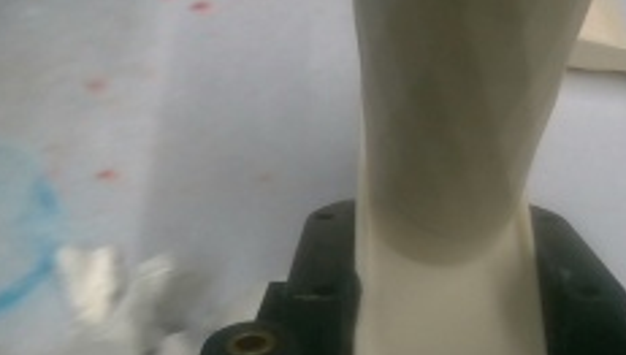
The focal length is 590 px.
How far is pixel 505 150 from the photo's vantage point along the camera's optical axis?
7.7 centimetres

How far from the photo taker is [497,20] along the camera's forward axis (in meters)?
0.062

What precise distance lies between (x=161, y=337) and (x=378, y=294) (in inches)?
2.93

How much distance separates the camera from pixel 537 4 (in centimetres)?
6.1

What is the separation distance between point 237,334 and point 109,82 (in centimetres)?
12.1

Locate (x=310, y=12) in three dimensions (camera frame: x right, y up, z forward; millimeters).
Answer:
(0, 56, 211)

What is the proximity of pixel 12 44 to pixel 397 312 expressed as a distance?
0.143 metres

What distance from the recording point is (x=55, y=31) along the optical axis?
0.182m

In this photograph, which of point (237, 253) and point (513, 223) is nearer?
point (513, 223)

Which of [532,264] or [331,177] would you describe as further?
[331,177]

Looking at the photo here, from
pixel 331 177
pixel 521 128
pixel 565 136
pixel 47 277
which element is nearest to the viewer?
pixel 521 128

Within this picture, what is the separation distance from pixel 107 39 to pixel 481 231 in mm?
137

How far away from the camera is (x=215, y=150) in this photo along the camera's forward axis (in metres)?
0.173

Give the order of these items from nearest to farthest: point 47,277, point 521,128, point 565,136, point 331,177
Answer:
point 521,128 < point 47,277 < point 331,177 < point 565,136

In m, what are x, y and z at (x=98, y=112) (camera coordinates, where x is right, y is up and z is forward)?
(-0.058, 0.017, 0.171)

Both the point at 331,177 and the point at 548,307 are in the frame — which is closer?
the point at 548,307

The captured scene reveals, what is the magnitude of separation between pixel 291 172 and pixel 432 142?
0.101m

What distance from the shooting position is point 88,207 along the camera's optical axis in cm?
15.6

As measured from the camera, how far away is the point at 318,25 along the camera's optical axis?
0.208 metres

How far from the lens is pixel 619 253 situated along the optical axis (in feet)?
0.619

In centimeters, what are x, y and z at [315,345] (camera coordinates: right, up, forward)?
(0.0, -2.3, 7.8)

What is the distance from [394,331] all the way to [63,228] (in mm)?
100

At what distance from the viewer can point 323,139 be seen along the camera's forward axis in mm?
184
